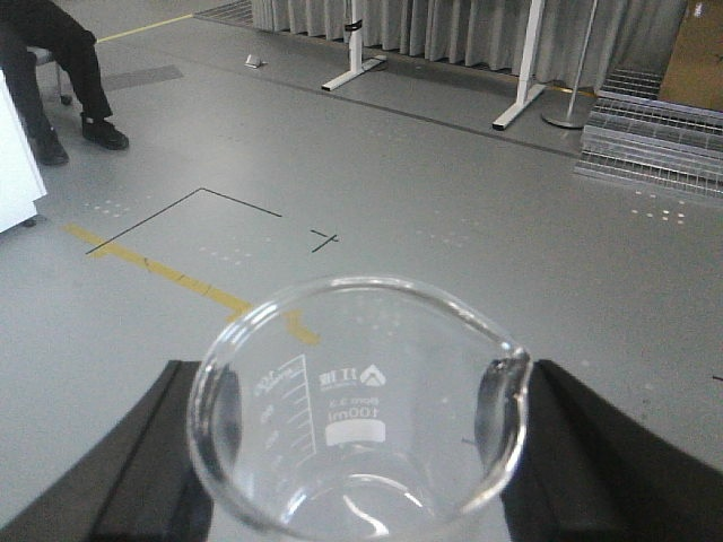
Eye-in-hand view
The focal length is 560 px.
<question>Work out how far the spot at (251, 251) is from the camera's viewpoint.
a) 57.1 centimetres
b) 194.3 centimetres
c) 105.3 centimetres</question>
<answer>b</answer>
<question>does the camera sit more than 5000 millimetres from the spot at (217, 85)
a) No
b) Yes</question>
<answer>a</answer>
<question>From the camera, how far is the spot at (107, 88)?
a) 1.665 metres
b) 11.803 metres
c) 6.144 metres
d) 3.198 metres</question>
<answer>d</answer>
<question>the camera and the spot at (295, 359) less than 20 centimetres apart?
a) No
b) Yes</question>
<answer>b</answer>
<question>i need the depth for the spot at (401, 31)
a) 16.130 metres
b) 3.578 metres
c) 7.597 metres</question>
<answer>b</answer>
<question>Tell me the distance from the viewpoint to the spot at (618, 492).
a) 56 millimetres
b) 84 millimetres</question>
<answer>b</answer>
